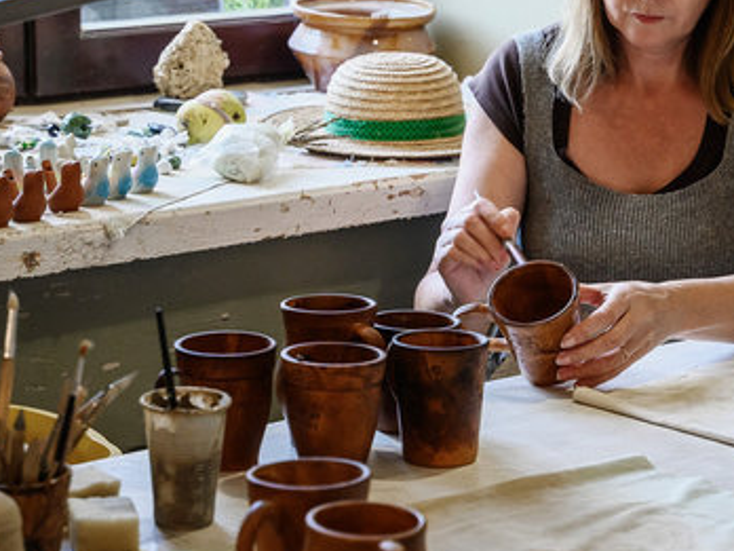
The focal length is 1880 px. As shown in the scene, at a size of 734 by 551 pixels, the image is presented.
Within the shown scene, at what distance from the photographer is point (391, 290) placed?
10.4 feet

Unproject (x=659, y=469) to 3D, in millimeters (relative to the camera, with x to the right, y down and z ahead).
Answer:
(289, 192, 1856)

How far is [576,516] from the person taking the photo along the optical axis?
1.72 m

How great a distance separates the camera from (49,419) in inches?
91.4

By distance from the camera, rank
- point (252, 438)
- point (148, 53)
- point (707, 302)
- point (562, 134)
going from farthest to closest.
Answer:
point (148, 53) > point (562, 134) > point (707, 302) > point (252, 438)

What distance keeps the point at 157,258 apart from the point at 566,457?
1155 millimetres

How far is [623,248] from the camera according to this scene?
8.63 ft

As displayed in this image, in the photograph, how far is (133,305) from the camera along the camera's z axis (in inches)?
114

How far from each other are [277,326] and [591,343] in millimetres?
1028

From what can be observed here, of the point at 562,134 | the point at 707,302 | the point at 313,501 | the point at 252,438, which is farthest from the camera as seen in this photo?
the point at 562,134

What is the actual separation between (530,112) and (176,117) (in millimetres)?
811

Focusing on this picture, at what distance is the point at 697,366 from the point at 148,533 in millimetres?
799

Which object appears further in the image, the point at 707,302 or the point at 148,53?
the point at 148,53

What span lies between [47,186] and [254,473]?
4.31 feet

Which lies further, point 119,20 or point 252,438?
point 119,20

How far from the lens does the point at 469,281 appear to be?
2480mm

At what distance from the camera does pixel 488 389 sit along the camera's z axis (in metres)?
2.16

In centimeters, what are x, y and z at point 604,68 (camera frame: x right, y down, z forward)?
(34, -29, 266)

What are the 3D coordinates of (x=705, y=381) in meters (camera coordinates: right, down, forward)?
(0.39, 0.12, 2.16)

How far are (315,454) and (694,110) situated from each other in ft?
3.49

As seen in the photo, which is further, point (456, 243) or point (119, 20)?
point (119, 20)

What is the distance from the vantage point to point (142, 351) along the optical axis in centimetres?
291

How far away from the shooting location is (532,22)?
11.1 feet
